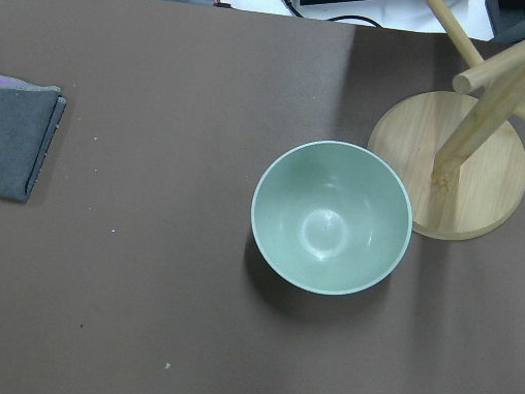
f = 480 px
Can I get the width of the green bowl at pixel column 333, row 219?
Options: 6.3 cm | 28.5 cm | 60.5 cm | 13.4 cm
13.4 cm
